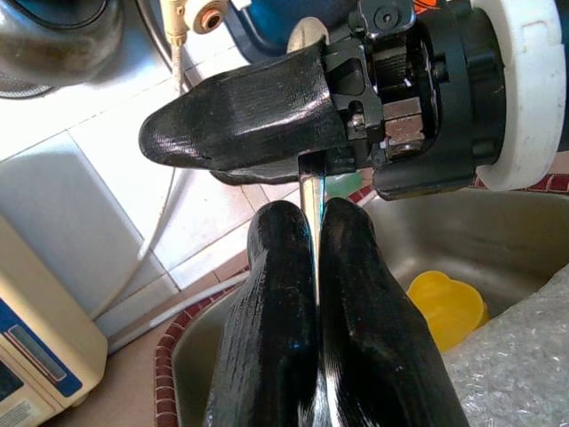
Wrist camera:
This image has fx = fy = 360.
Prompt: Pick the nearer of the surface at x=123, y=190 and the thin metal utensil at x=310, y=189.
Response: thin metal utensil at x=310, y=189

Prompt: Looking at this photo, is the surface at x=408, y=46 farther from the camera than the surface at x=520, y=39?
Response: yep

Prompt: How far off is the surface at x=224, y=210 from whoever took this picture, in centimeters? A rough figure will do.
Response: 56

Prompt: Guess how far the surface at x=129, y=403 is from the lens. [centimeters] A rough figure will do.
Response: 35

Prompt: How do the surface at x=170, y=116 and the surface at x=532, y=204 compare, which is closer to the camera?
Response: surface at x=170, y=116

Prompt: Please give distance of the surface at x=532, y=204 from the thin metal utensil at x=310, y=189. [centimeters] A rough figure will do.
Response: 37

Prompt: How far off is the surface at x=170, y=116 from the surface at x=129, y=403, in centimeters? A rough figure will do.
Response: 34

